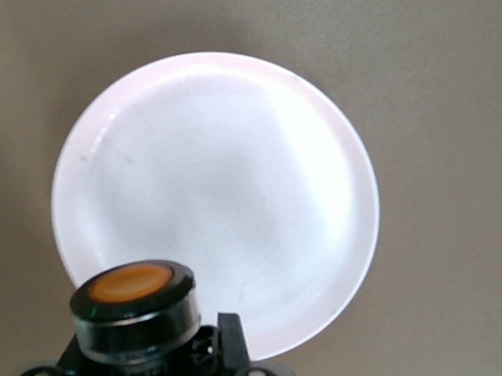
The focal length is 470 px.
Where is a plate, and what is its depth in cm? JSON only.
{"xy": [210, 162], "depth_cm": 27.4}
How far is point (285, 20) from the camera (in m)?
0.257
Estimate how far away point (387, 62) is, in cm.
25.6
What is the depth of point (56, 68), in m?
0.277
